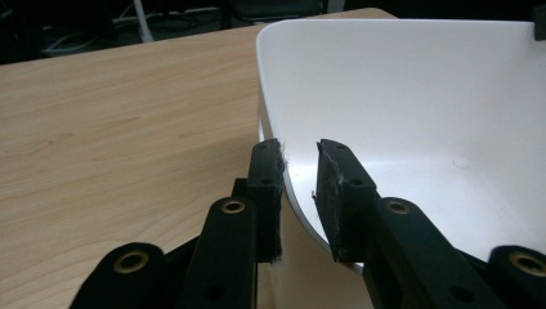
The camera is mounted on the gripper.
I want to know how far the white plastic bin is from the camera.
282 mm
